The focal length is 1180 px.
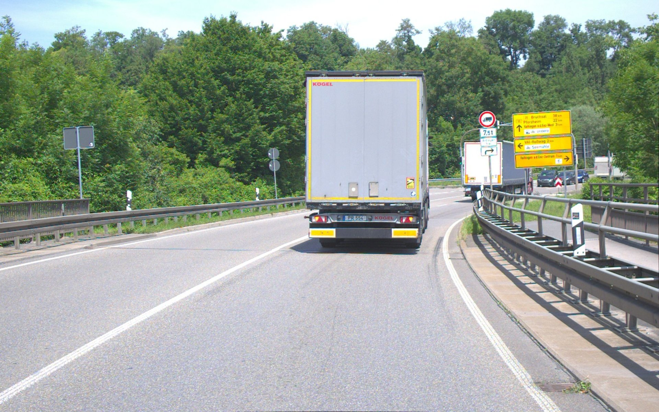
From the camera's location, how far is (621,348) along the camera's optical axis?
34.3 ft

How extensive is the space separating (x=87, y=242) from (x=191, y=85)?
3762 centimetres

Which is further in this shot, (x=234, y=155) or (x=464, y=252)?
(x=234, y=155)

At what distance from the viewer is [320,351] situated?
10.8 metres

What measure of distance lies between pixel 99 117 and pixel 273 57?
100 feet

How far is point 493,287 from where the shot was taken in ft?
56.9

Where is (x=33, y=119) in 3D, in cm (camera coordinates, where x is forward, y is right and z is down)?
(3492, -874, -242)

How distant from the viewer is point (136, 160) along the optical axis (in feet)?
134

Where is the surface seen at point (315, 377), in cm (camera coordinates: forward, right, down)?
(923, -9, 137)

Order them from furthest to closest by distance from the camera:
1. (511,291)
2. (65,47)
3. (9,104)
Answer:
(65,47) > (9,104) > (511,291)

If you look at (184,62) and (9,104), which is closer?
(9,104)

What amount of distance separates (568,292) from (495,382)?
6376 mm

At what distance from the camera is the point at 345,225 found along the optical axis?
2530 centimetres

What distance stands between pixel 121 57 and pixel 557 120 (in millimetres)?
27289

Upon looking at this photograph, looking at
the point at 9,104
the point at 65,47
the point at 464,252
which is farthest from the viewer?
the point at 65,47

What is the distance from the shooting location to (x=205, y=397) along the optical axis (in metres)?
8.39

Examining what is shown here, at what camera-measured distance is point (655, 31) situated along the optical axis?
41.9 metres

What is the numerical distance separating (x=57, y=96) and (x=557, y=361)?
2802 cm

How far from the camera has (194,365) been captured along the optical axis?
394 inches

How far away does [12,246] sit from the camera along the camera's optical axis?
86.9ft

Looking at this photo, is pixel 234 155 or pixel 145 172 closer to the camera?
pixel 145 172

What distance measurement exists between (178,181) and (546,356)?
3763 cm

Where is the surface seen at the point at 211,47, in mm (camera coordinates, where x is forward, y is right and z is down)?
(67444, -6609, -8793)
